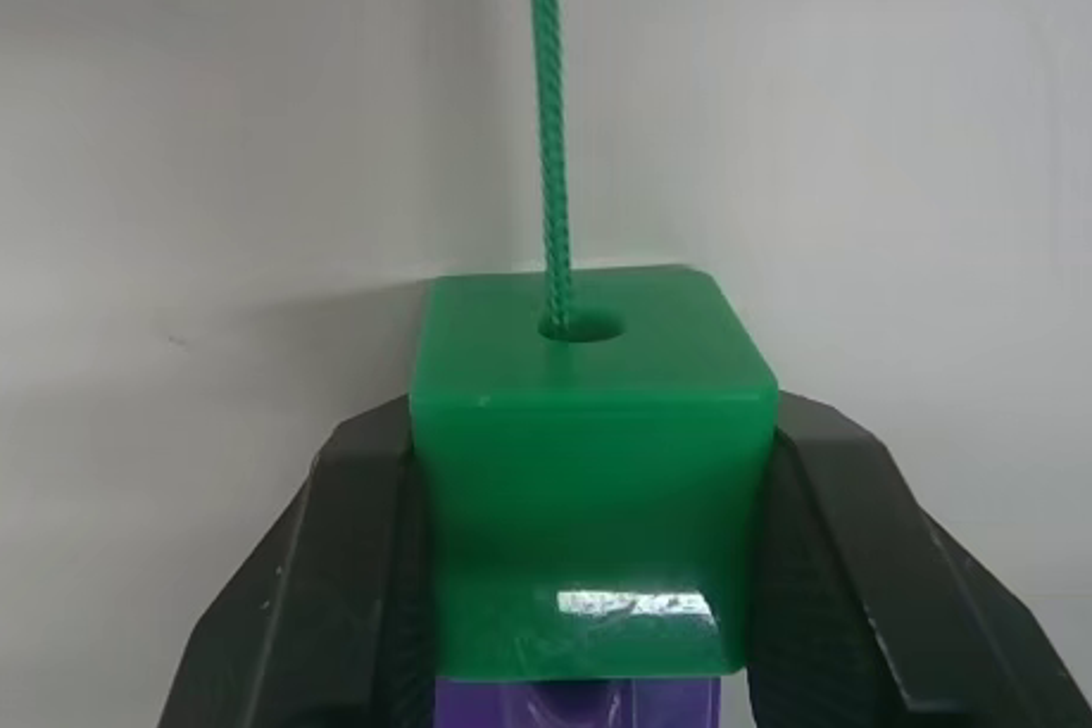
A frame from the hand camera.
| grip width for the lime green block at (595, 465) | 3 cm |
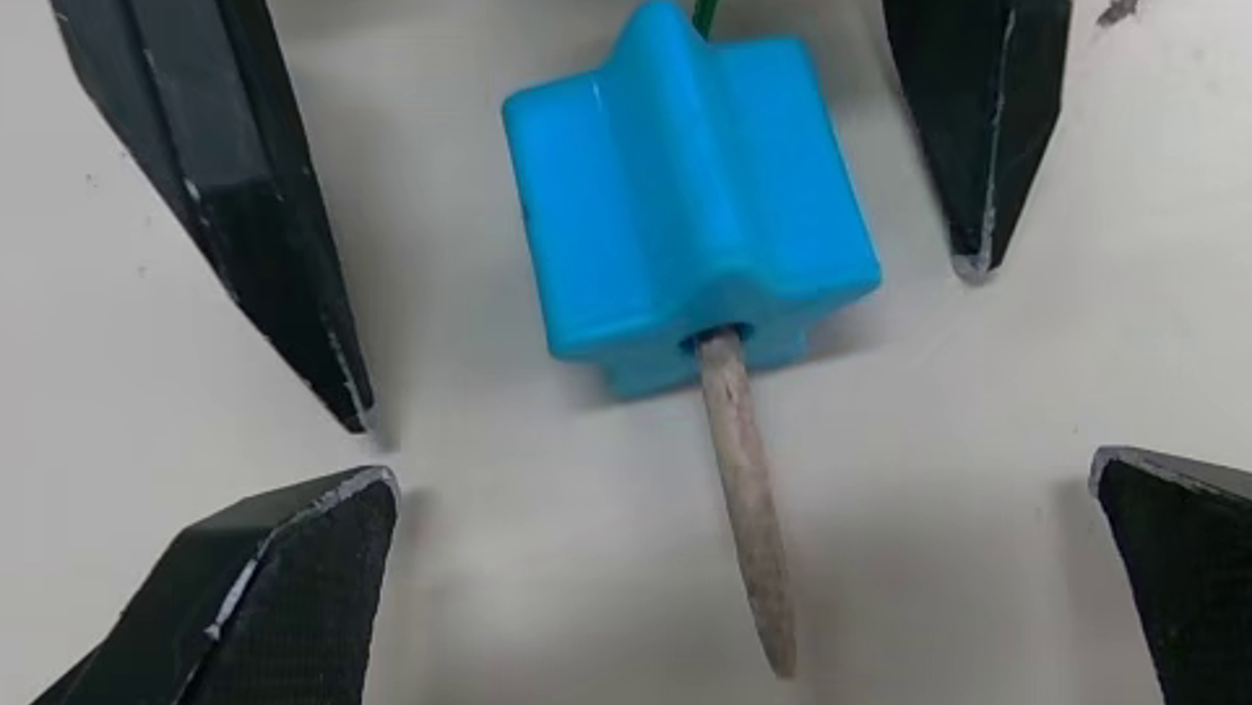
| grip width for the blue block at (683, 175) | 3 cm |
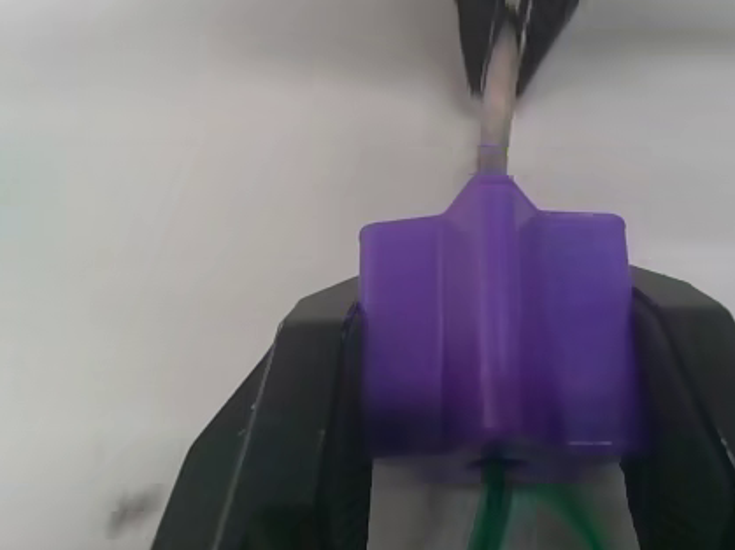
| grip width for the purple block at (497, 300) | 3 cm |
